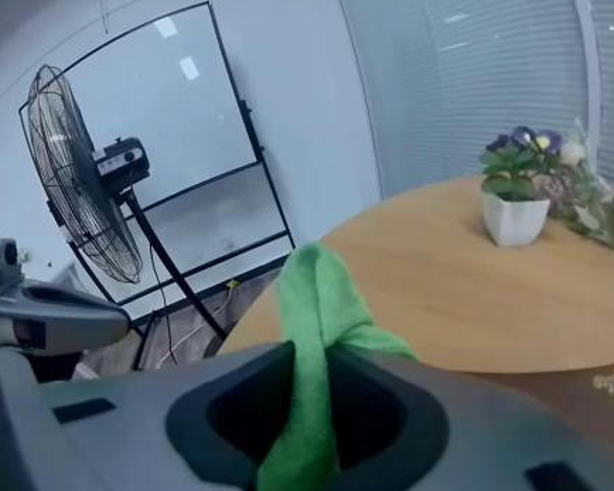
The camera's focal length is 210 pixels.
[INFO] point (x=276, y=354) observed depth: 0.093 m
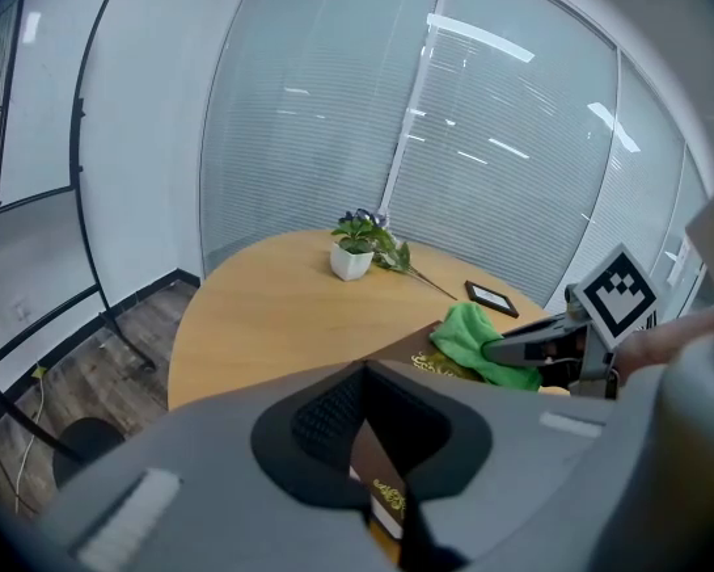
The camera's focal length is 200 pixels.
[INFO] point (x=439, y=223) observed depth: 0.817 m
